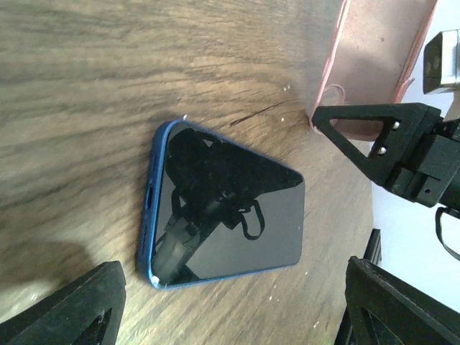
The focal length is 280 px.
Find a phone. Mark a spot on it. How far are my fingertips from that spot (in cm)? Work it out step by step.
Where the fingertips would meet: pixel (234, 277), depth ≈ 9.5 cm
Phone: pixel (223, 215), depth ≈ 14.4 cm
Forward = object depth - fingertip depth = 14.4 - 9.5 = 4.9 cm
Right of the fingertips ≈ -0.6 cm
Down from the fingertips ≈ -1.4 cm
Total distance = √(forward² + right² + down²) = √(4.9² + (-0.6)² + (-1.4)²) = 5.1 cm
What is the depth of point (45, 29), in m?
0.084
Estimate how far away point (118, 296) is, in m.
0.090
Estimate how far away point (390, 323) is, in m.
0.068
